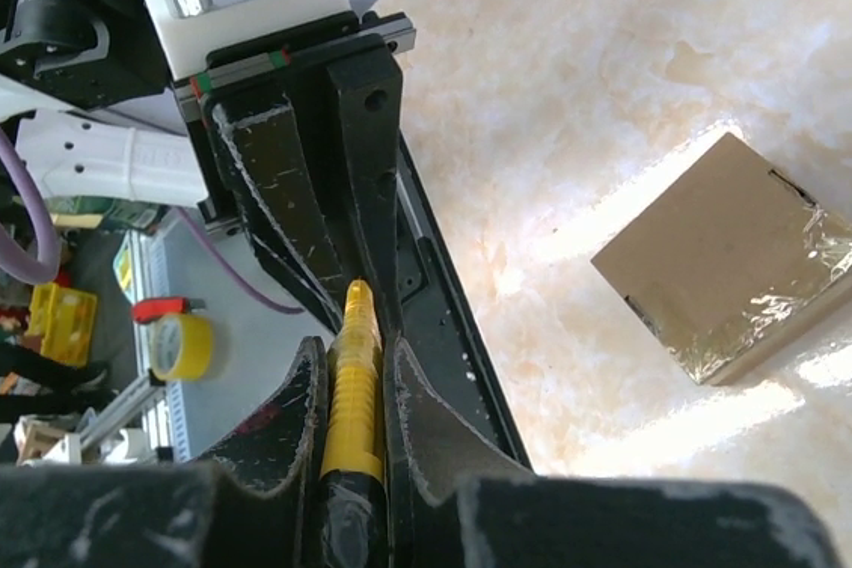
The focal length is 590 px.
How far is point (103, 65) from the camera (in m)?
0.251
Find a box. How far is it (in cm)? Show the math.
Location: (735, 262)
Opposite edges: (657, 338), (810, 195)
Size in pixels = √((810 − 657)² + (338 − 195)²) = 209 px
Actual size ≈ 11.0 cm
Depth = focal length × actual size ÷ size in pixels = 590 × 11.0 ÷ 209 = 31.1 cm
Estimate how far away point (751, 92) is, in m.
0.392
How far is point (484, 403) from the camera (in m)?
0.498
